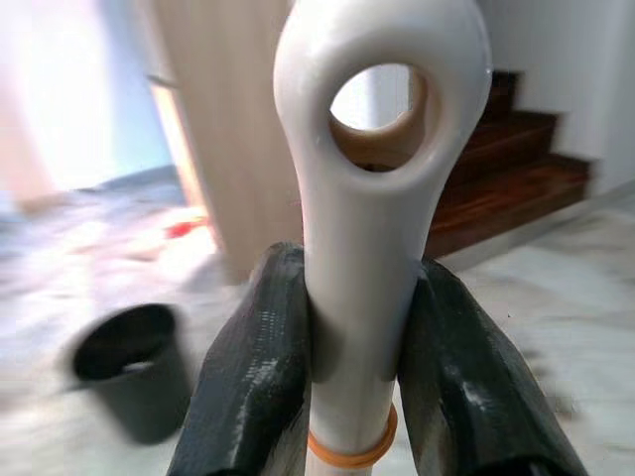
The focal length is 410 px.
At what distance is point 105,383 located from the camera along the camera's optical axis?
85.8cm

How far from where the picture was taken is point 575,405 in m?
0.893

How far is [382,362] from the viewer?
8.1 cm

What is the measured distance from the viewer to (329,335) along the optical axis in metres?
0.076

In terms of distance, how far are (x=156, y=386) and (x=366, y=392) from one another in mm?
951

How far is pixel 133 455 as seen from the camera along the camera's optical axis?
3.041 ft

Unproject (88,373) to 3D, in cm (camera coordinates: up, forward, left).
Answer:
(-31.4, 91.7, 53.2)

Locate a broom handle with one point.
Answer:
[373,199]

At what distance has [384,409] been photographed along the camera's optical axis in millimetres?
94

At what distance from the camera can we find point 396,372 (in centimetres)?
8.7

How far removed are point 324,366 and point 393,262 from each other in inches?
1.15

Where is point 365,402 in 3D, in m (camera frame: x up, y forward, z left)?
(-0.036, 0.088, -0.010)

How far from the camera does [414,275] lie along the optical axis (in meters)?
0.072
